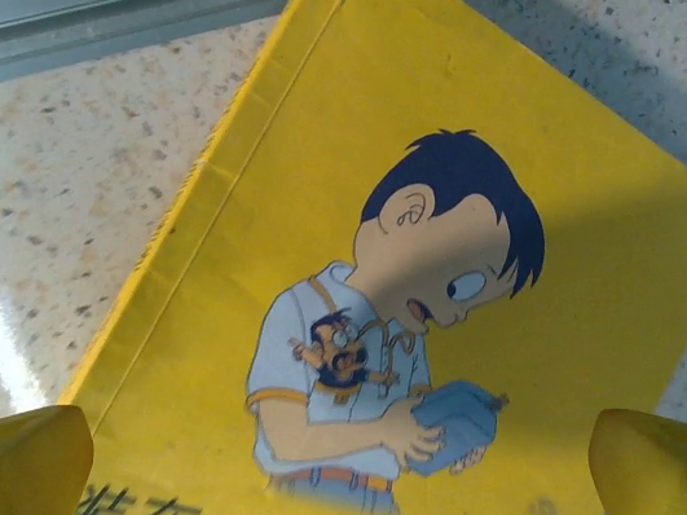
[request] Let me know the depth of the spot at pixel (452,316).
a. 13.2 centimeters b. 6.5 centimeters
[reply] a
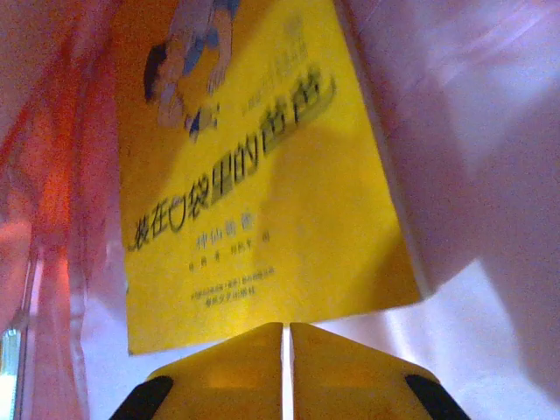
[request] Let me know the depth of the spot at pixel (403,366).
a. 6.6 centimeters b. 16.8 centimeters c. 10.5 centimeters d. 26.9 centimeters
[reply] a
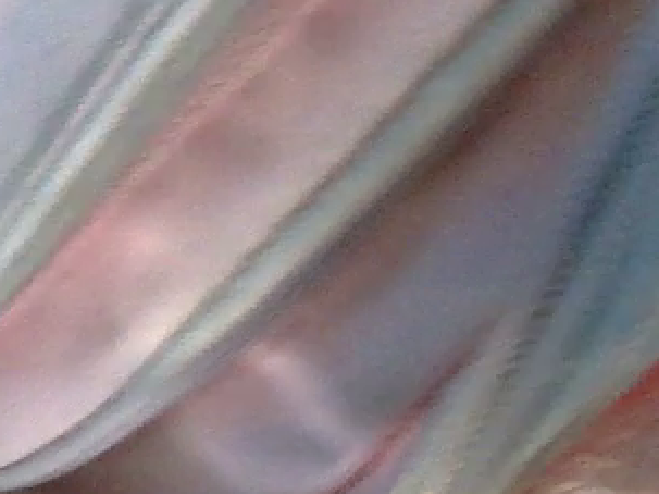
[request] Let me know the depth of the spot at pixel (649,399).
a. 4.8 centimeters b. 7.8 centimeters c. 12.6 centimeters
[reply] c
